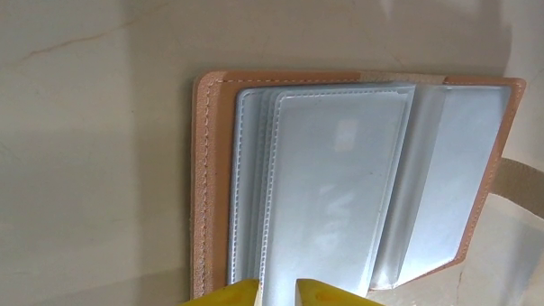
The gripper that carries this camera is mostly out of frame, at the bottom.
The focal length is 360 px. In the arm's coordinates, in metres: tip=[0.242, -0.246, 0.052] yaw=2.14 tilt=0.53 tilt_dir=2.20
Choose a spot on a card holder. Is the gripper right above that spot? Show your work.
Card holder: at (345, 192)
Spot straight below the gripper: (235, 244)
Offset right in the picture ≈ 0.041 m
Offset up in the picture ≈ 0.009 m
Picture right, in the arm's axes = (cos(yaw), sin(yaw)) = (cos(2.14), sin(2.14)) = (-0.539, 0.842)
Picture up, in the arm's axes = (-sin(yaw), cos(yaw)) = (-0.842, -0.539)
Move = offset right * picture right + offset up * picture up = 0.041 * (-0.539, 0.842) + 0.009 * (-0.842, -0.539) = (-0.030, 0.030) m
Target = tip + move = (0.242, -0.246) + (-0.030, 0.030) = (0.212, -0.216) m
Distance to move = sqrt((-0.030)^2 + 0.030^2) = 0.042 m
Lined up (within 0.02 m)? 0.042 >= 0.02, so no
